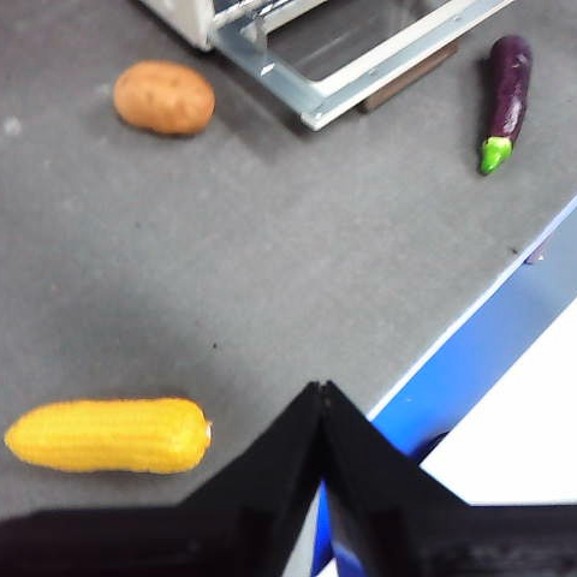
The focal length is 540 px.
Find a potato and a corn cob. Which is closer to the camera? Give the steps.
Potato: pixel (165, 97), depth ≈ 48.0 cm
Corn cob: pixel (111, 434), depth ≈ 35.0 cm
Depths: 35.0 < 48.0
Closer to the camera: corn cob
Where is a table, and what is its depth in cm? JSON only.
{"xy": [228, 230], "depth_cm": 47.6}
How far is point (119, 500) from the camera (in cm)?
37.2
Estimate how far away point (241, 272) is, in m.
0.457
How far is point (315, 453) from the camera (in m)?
0.108
